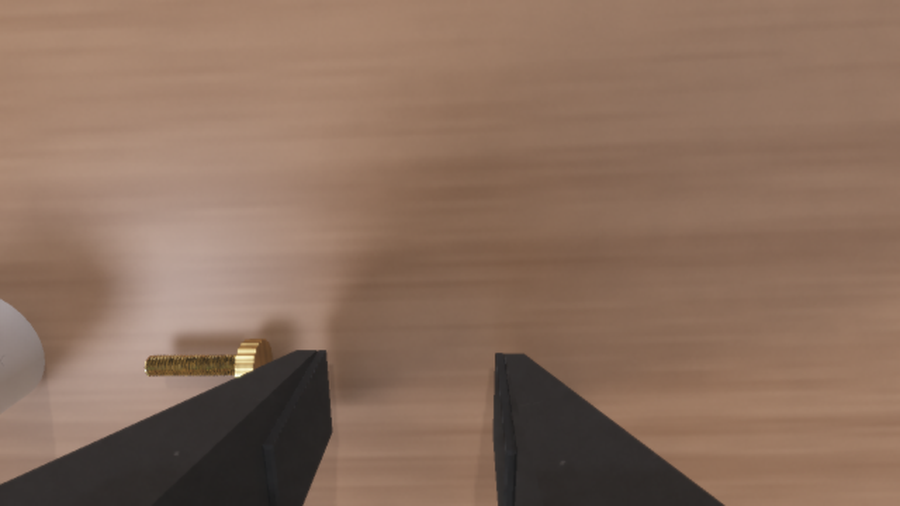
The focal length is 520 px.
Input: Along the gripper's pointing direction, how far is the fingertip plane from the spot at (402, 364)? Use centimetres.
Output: The spot at (402, 364): 0.6 centimetres.
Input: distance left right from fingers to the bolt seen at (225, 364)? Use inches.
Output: That's 1.3 inches left.
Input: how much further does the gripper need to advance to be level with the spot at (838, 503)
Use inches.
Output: 0.3 inches in the pointing direction.
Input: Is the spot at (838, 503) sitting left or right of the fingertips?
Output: I'm going with right.
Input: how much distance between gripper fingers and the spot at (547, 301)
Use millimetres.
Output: About 31 millimetres straight-line.
